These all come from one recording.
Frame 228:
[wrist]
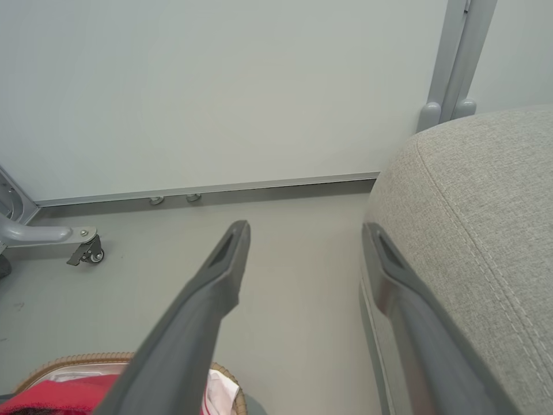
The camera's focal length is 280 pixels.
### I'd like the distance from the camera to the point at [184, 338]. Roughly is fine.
0.07 meters

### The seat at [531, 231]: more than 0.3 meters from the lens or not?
No

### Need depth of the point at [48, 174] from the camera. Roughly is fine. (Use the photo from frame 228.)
0.66 meters

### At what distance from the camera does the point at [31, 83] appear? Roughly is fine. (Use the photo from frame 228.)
0.52 meters

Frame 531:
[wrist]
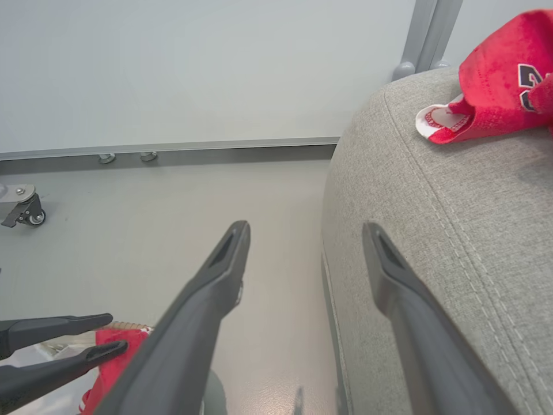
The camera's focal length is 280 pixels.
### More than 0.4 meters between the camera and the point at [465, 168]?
No

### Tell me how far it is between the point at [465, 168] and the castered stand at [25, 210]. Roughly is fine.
0.71 meters

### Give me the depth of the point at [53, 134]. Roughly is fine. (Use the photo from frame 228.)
0.59 meters

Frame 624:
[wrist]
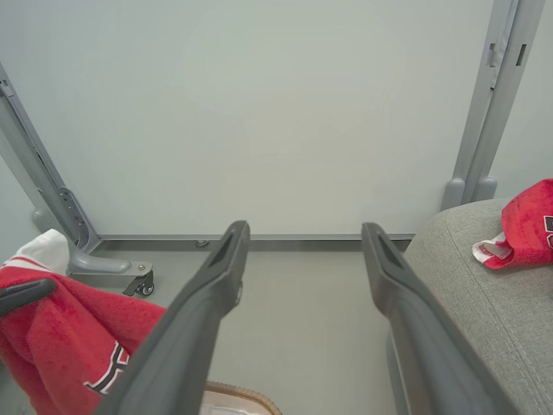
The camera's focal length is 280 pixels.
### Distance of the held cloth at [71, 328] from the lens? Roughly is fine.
0.19 meters

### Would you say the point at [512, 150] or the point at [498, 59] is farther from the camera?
The point at [512, 150]

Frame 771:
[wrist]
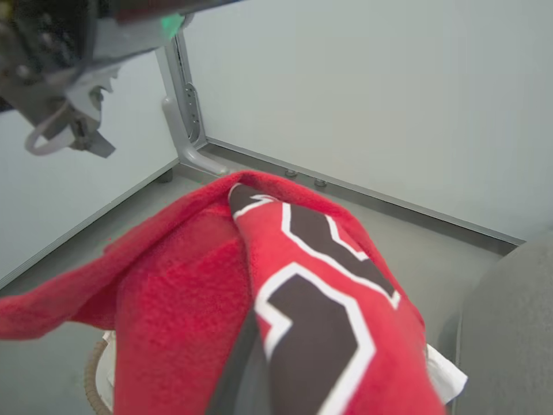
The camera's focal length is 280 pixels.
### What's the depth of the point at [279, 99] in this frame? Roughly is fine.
0.68 meters

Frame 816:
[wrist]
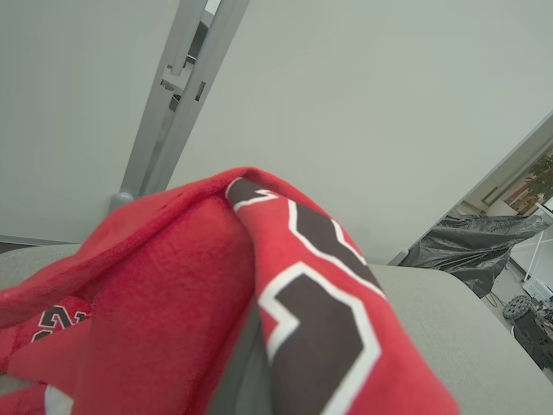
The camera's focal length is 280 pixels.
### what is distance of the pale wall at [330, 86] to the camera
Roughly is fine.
0.54 meters

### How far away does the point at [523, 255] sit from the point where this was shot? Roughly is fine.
2.77 meters

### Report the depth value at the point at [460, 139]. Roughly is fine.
0.76 meters

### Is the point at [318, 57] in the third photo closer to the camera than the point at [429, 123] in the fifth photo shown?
Yes

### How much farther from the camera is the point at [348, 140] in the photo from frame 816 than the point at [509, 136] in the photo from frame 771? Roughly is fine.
0.17 meters

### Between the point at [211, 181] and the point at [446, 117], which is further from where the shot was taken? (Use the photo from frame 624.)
The point at [211, 181]

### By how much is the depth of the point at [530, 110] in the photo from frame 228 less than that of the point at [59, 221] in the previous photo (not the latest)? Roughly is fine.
0.32 meters

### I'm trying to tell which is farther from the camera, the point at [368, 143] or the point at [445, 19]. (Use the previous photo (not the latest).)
The point at [368, 143]

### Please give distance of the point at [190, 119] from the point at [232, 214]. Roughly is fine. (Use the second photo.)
0.21 meters

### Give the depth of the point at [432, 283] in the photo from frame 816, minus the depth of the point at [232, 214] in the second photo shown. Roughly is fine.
0.10 meters

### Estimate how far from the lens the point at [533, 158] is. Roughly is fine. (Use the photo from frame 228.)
0.20 meters

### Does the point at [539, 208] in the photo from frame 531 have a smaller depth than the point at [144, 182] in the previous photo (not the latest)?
Yes

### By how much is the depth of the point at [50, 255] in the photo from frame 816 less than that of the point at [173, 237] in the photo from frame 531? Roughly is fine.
0.26 meters

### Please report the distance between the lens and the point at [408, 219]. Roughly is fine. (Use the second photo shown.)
0.18 meters

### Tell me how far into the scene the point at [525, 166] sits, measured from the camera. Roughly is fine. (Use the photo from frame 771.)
0.49 meters

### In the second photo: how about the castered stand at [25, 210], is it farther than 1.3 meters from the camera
No

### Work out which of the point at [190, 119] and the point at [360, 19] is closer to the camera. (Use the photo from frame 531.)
The point at [360, 19]

